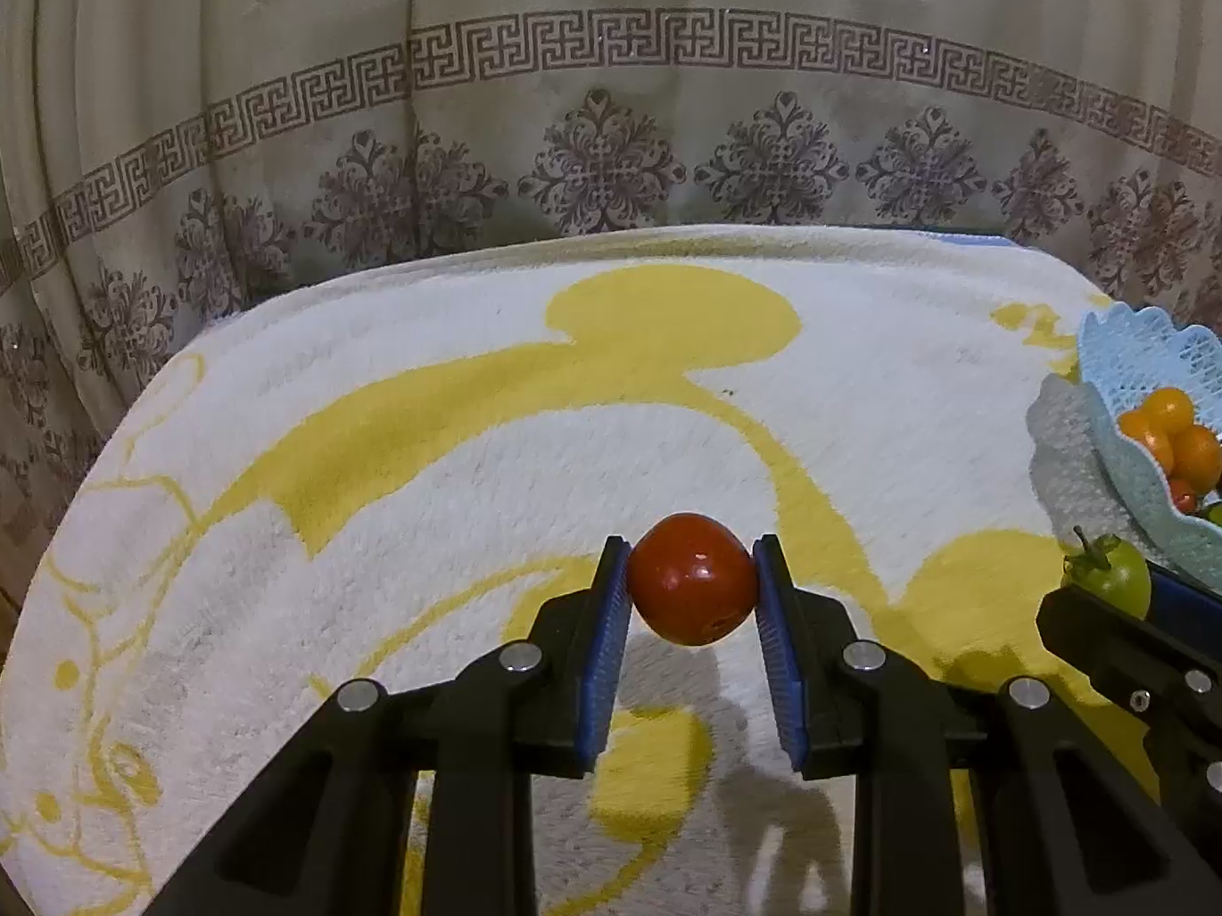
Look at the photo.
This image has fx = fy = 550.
How far would I have to move to get from the towel at (x=363, y=477) to the red tomato at (x=689, y=573) in a straight line? Round it. Reply in plain English.
It comes to 0.18 metres.
Estimate the red tomato at (x=689, y=573)'s real width, not how big it looks in the image. Round it. Reply in plain English.
Something like 0.03 metres.
Which has more distance from the camera: the light blue lattice basket at (x=1131, y=352) or the red tomato at (x=689, y=573)? Reply in plain English.
The light blue lattice basket lies farther out.
